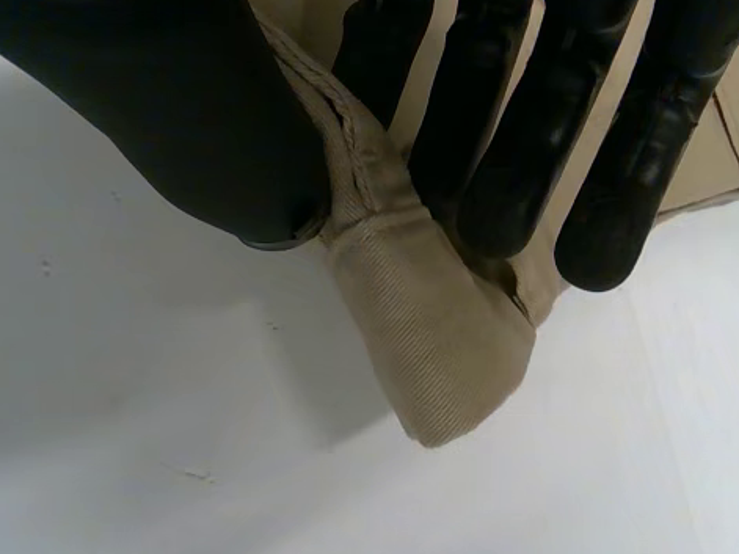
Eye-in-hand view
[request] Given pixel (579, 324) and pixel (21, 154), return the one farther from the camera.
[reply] Pixel (579, 324).
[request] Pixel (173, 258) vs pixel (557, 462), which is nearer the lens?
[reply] Pixel (173, 258).
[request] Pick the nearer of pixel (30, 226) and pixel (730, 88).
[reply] Pixel (30, 226).
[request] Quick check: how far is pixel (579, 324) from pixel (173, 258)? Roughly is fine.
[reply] 137 mm.
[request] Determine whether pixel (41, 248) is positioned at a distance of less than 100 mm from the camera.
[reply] Nope.
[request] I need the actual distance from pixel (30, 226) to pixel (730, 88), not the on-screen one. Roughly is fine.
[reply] 268 mm.
